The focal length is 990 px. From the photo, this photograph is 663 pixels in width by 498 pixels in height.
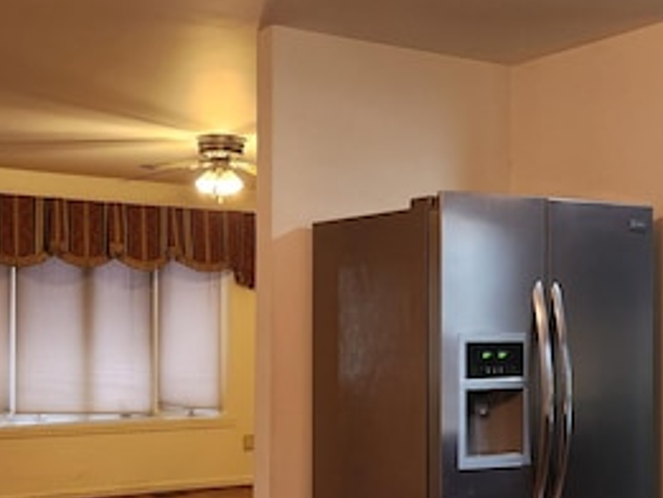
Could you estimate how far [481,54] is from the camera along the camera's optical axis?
3992 mm

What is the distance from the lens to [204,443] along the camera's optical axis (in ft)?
25.1

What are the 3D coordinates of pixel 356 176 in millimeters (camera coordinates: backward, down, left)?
(-3739, -266, -92)

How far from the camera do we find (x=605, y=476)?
10.7ft

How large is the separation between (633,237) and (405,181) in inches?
35.5

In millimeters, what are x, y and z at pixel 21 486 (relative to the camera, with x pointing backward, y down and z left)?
(-6884, 1684, 2199)

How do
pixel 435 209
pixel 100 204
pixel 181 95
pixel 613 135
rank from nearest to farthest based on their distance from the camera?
pixel 435 209 < pixel 613 135 < pixel 181 95 < pixel 100 204

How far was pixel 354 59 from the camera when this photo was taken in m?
3.77

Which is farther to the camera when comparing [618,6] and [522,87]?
[522,87]

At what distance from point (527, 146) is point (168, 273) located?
161 inches

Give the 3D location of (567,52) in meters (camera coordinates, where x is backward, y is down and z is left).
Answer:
(-3.95, -0.76, -0.91)

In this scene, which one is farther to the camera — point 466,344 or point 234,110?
point 234,110

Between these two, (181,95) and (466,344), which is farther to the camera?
(181,95)

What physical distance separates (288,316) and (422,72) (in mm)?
1112

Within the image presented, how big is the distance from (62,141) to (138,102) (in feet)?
3.99

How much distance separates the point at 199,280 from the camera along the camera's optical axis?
25.5 ft

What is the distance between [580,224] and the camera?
327 cm

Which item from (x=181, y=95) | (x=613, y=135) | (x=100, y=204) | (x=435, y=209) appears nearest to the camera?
(x=435, y=209)

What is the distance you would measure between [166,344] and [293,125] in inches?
170

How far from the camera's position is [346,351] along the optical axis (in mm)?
3396

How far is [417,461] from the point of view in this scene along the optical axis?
305 cm

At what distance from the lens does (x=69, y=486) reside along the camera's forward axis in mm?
7049

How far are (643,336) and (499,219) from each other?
707 millimetres
